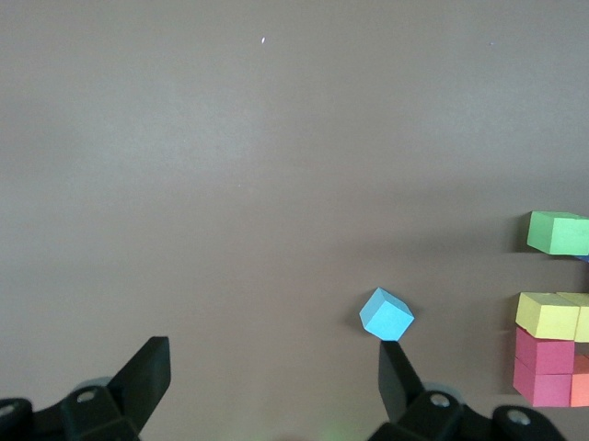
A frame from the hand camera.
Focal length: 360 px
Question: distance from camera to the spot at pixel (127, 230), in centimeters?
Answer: Its depth is about 63.0cm.

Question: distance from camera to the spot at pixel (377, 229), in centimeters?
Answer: Its depth is about 61.7cm.

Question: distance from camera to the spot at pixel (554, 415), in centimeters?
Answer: Its depth is about 67.2cm.

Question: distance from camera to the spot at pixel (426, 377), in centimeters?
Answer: Its depth is about 66.5cm.

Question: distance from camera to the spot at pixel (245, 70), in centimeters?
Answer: Its depth is about 57.5cm.

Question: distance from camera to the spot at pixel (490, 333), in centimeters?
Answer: Its depth is about 64.7cm.

